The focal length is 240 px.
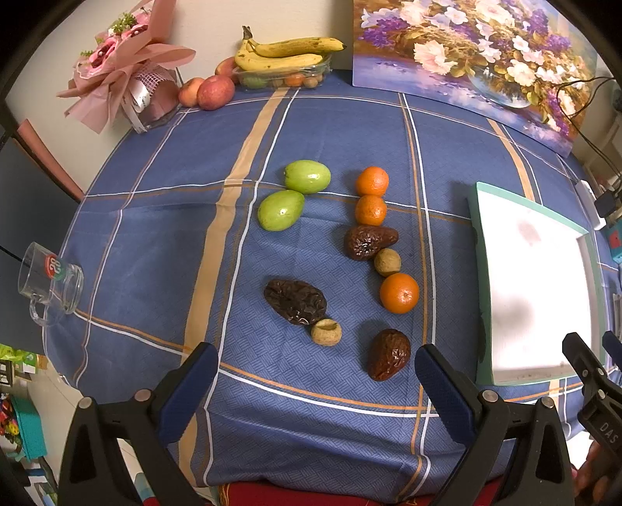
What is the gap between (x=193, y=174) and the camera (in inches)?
11.18

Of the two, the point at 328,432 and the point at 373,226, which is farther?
the point at 373,226

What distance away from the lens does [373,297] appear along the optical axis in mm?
215

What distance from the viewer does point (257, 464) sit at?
0.16m

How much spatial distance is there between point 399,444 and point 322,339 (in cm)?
12.4

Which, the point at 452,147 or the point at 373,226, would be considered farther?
the point at 452,147

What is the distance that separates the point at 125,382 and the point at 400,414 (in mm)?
299

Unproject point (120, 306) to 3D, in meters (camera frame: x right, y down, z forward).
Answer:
(-0.245, 0.041, 0.225)

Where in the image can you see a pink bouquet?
(124,74)

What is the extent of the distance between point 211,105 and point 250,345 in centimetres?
42.2

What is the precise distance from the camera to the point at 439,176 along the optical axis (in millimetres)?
260

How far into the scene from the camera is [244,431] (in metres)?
0.18

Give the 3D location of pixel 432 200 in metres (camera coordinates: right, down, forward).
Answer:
(0.140, -0.087, 0.249)

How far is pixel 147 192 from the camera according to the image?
0.934ft

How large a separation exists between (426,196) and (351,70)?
0.38 meters

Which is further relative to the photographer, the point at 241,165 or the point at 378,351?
the point at 241,165

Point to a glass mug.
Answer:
(51,280)

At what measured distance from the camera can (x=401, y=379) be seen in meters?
0.19

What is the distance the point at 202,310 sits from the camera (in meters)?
0.22

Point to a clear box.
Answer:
(285, 78)
